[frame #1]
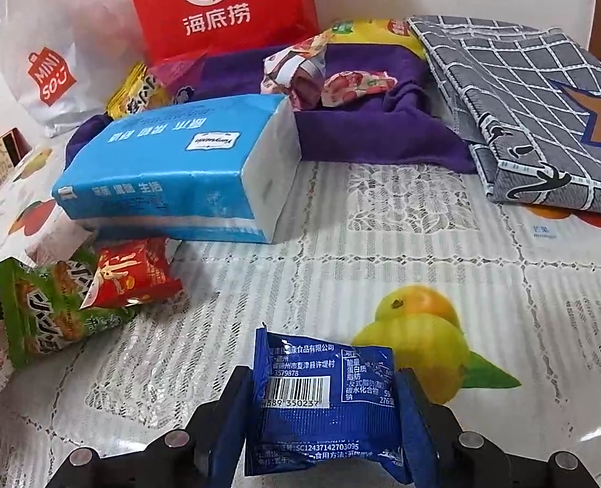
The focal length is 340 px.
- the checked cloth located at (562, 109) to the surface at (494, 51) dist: 12.6 centimetres.
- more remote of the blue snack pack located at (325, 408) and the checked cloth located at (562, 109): The checked cloth.
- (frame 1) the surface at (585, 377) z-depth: 10.5 centimetres.
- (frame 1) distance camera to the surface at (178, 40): 37.9 centimetres.
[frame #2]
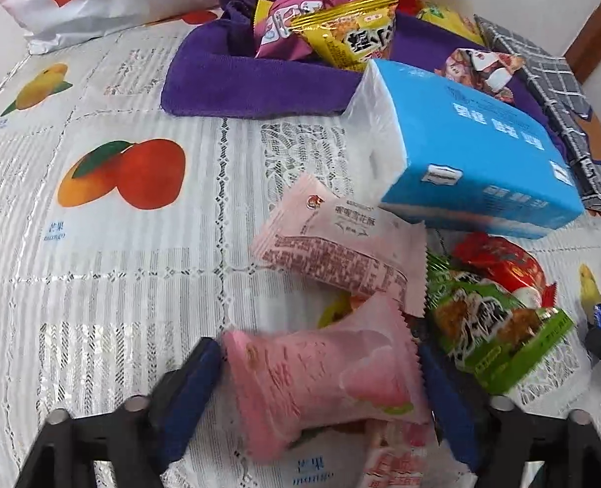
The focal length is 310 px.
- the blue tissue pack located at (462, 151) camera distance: 12.1 centimetres.
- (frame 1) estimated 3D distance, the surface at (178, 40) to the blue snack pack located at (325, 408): 47.5 centimetres.
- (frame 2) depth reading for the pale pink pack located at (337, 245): 13.2 centimetres.
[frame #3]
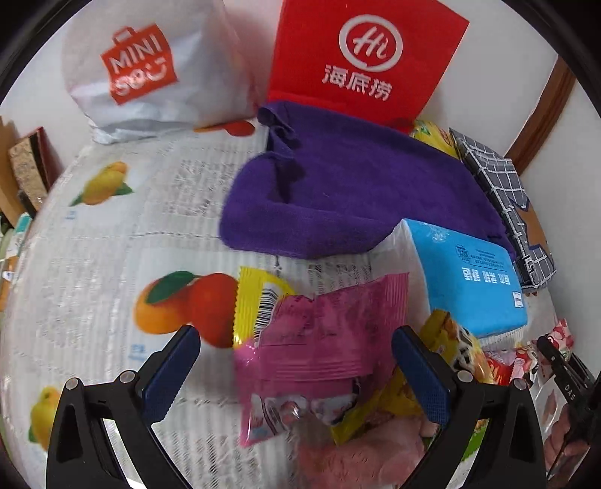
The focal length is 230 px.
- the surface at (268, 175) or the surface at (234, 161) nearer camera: The surface at (268, 175).
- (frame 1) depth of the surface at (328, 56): 35.3 centimetres.
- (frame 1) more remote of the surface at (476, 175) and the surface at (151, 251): The surface at (476, 175).
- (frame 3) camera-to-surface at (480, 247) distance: 14.6 centimetres.
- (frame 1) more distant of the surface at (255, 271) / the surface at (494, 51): The surface at (494, 51).
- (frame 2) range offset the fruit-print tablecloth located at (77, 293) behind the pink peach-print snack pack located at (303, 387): 2.2 centimetres.
